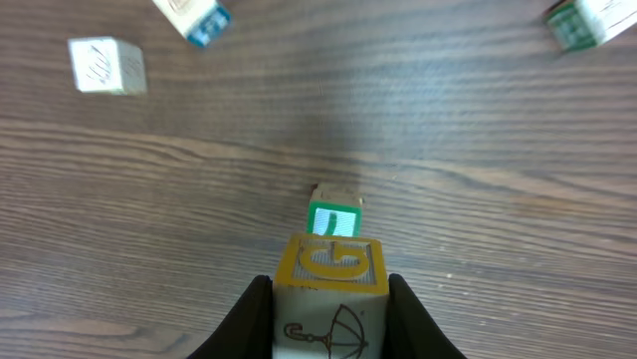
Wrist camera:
### How far do you reckon the cube at (330, 264) is from the surface at (280, 339)?
0.023 meters

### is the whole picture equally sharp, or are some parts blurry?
it's not equally sharp, the things near the top edge look blurrier than the middle.

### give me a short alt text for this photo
gripper and toy blocks on a wooden table

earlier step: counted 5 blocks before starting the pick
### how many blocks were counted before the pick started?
5 blocks

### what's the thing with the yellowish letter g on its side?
it's a toy letter block.

### Say the depth of the cube at (330, 264).
0.091 meters

### Is it the surface at (328, 274) or the surface at (54, 164) that's closer to the camera?
the surface at (328, 274)

### Ranking the surface at (280, 339) and the surface at (79, 116) by distance from the camera, which comes out farther?
the surface at (79, 116)

